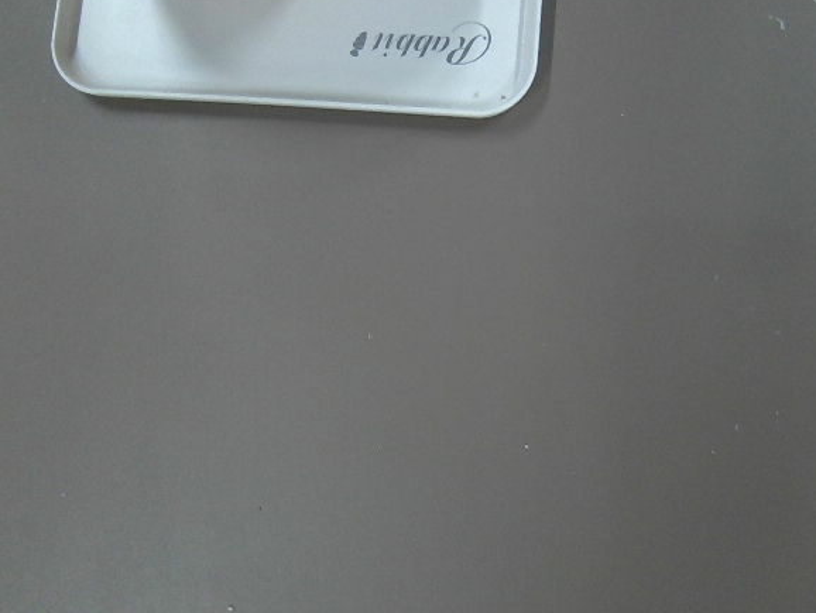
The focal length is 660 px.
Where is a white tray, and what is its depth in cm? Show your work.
Pixel: (297, 62)
Endpoints: (55, 26), (540, 26)
Size in the image = 540 - 55 = 485 px
True size ≈ 30.9 cm
Depth = focal length * true size / size in the image = 660 * 30.9 / 485 = 42.0 cm
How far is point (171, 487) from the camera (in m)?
0.400
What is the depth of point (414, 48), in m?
0.406
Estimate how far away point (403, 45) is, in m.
0.406
